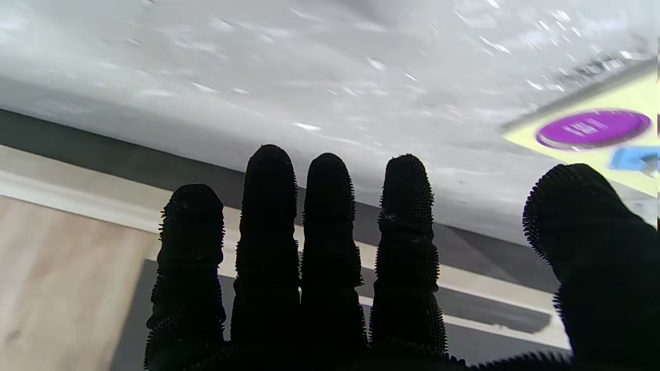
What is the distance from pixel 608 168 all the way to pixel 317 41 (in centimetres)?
21.6

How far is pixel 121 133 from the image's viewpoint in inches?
14.51

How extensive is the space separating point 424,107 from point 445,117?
0.017 metres

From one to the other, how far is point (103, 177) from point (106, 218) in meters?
0.057

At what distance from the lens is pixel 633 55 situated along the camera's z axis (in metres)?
0.111

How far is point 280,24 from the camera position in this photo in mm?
134

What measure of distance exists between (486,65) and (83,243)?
483mm

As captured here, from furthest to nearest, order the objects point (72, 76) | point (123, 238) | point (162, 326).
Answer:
point (123, 238), point (72, 76), point (162, 326)

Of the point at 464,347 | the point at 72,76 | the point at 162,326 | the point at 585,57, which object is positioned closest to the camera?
the point at 162,326

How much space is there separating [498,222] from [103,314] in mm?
572

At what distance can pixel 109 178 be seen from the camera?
391 millimetres

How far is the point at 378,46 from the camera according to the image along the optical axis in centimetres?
13.6

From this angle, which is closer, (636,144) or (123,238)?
(636,144)

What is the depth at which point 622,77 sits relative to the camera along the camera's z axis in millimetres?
122

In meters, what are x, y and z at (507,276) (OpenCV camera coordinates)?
(0.353, 0.171, 0.544)

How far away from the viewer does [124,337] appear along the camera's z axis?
371 mm

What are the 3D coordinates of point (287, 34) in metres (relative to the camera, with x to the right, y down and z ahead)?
(-0.019, -0.076, 0.139)

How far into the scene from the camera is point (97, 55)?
0.634ft

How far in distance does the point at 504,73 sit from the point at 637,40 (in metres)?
0.045

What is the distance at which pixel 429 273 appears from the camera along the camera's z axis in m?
0.092

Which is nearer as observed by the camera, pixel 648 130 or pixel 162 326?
pixel 162 326

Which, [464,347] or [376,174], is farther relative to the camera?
[464,347]

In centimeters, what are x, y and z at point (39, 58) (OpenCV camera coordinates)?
(-22.0, -10.0, 21.2)
